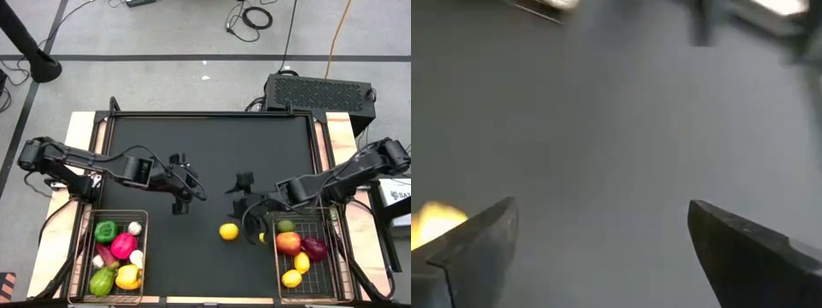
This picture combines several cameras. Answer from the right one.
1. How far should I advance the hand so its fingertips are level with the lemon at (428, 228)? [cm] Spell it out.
Nine centimetres.
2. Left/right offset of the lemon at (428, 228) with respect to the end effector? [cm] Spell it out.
Left: thirteen centimetres.
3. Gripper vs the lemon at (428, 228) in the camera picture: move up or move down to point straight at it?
Down.
